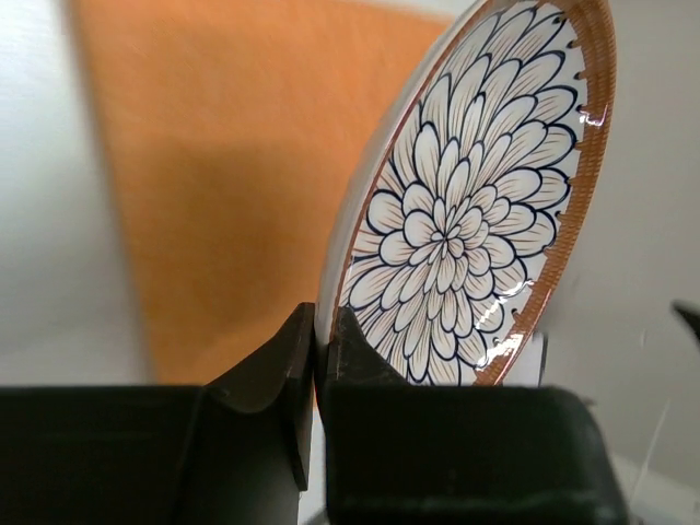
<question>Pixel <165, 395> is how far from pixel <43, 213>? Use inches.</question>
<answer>10.4 inches.</answer>
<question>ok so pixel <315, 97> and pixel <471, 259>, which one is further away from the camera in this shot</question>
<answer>Pixel <315, 97>.</answer>
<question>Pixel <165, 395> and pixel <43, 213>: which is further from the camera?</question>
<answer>Pixel <43, 213>.</answer>
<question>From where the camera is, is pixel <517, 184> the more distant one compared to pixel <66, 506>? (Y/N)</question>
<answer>Y.</answer>
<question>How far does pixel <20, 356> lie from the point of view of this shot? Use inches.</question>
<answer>9.8 inches.</answer>
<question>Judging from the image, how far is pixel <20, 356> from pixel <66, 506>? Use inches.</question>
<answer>11.0 inches.</answer>
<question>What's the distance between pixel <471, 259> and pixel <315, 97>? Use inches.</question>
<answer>8.4 inches.</answer>
